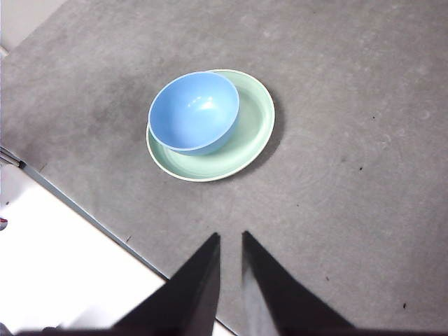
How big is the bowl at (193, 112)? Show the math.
Actual span ≈ 12.9 cm
Opposite edges: (148, 113), (237, 113)
Span in pixels = 237 - 148 = 89 px
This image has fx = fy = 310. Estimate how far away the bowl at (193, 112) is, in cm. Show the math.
Depth = focal length · actual span / span in pixels = 310 · 12.9 / 89 = 44.9 cm
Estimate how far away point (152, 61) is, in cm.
58.7
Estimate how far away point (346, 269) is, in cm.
36.5
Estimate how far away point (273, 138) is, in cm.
45.9
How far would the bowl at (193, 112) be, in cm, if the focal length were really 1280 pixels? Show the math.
Depth = focal length · actual span / span in pixels = 1280 · 12.9 / 89 = 185.5 cm
